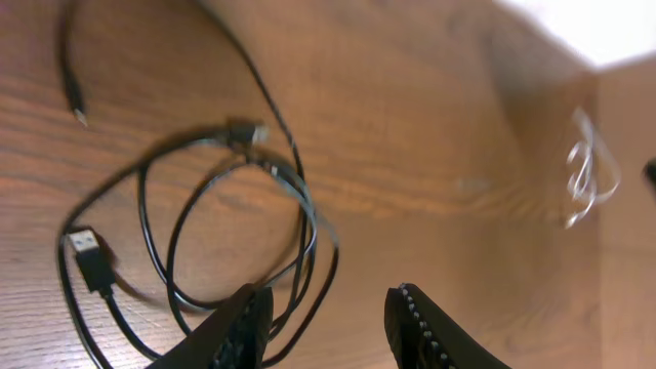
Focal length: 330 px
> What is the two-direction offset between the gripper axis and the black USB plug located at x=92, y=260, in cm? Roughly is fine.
16cm to the left; 7cm down
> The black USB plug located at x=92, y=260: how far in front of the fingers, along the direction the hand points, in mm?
102mm
